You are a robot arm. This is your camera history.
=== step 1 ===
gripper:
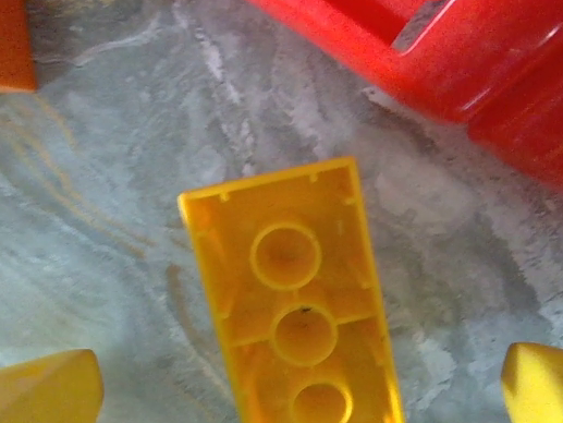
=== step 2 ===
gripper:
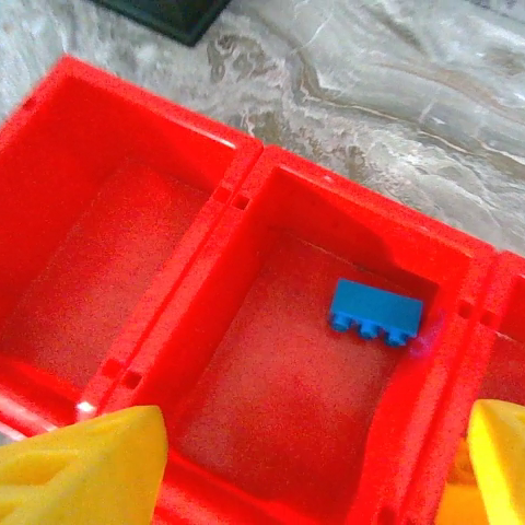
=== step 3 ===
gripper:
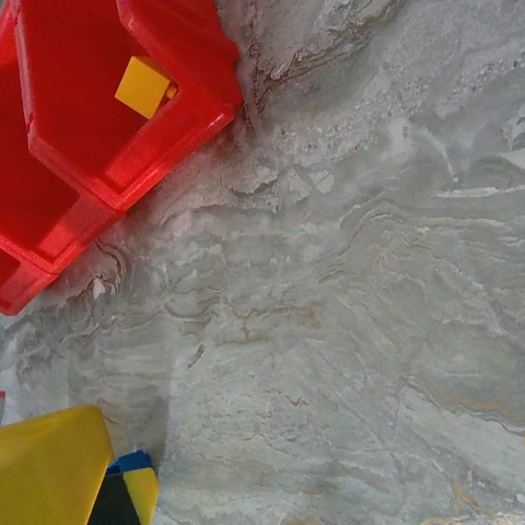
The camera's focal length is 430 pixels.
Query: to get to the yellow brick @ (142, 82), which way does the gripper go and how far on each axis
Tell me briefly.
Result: 12 cm left, 6 cm up and 24 cm forward.
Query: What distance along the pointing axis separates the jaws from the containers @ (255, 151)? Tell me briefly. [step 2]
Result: 14 cm forward.
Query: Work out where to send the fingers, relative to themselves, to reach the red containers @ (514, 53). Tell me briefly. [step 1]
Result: Should be 3 cm right, 7 cm up and 1 cm back.
